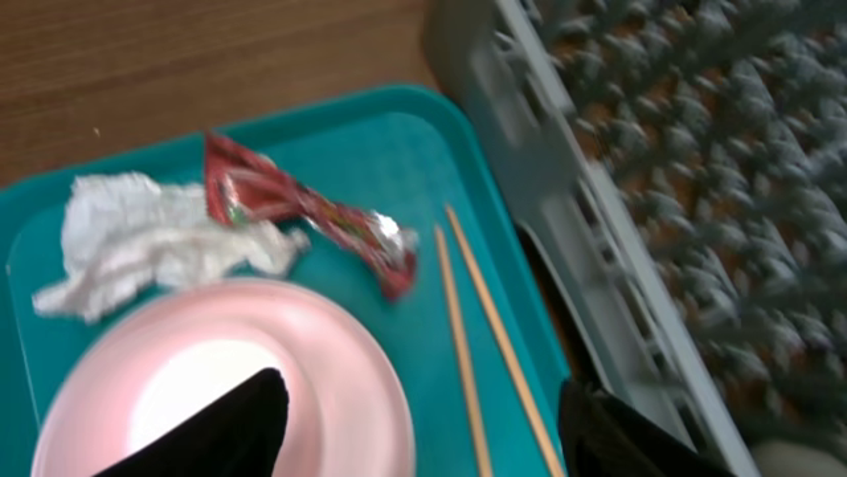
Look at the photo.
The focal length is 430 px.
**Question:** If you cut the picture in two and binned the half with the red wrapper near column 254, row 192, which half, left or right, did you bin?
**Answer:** left

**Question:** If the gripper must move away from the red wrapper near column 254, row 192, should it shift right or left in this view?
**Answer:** right

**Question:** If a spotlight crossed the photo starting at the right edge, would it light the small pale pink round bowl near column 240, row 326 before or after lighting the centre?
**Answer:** after

